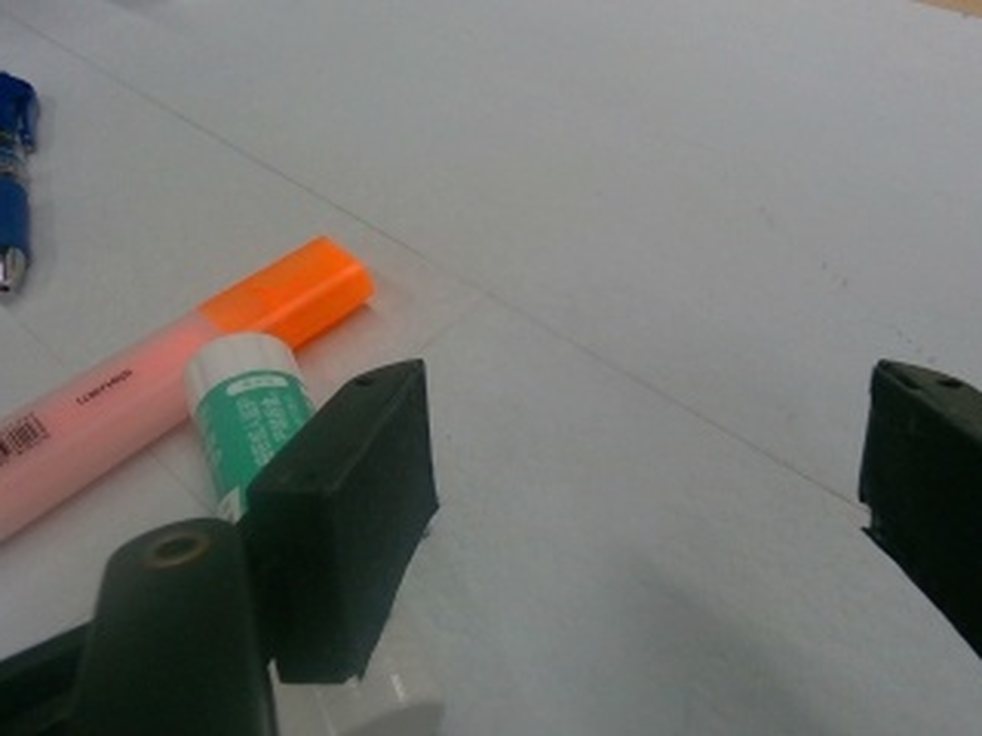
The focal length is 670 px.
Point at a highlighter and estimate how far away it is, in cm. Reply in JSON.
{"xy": [44, 452], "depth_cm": 14.5}
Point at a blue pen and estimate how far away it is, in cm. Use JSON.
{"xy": [7, 93], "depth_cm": 25.6}
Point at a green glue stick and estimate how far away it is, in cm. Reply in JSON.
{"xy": [247, 397], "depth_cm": 14.2}
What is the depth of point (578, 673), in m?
0.130
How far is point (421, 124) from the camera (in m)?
0.262
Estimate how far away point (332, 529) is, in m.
0.066
